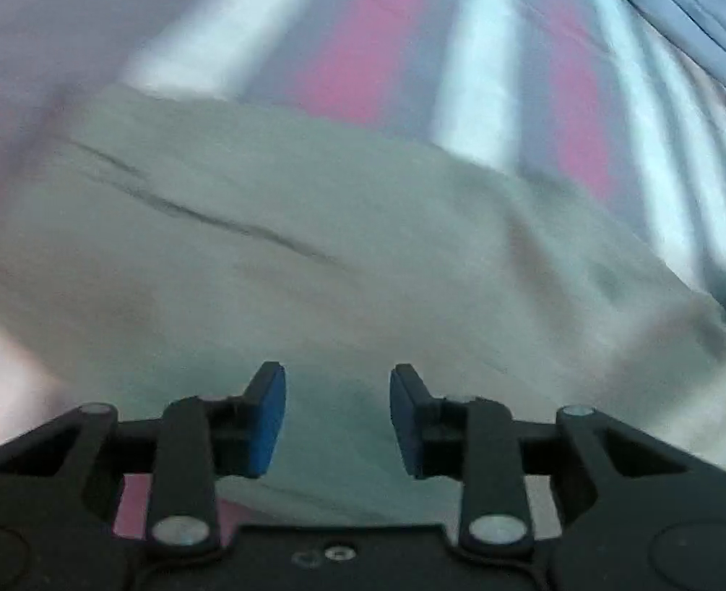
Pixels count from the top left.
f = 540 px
Q: Give me the range from the camera to point (664,117).
A: 56.1 centimeters.
Q: depth of point (48,20)
A: 30.5 centimeters.
Q: What is the distance between the camera and point (724,278)?
A: 43.7 centimeters.
